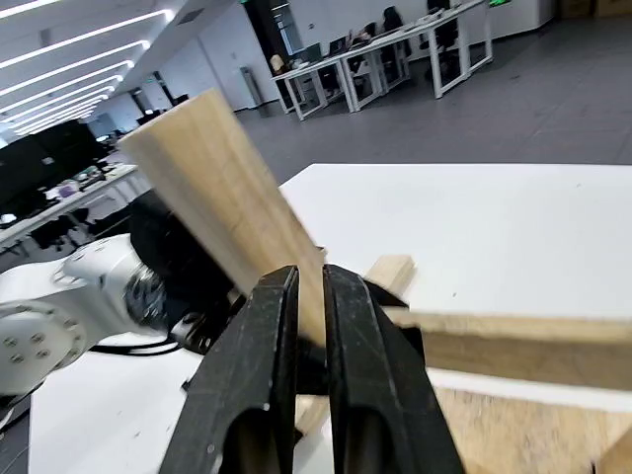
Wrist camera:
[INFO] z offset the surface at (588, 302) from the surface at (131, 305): 3.6 cm
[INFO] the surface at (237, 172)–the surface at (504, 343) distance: 11.2 cm
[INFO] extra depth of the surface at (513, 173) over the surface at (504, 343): 31.4 cm
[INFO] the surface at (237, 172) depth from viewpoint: 11.9 cm
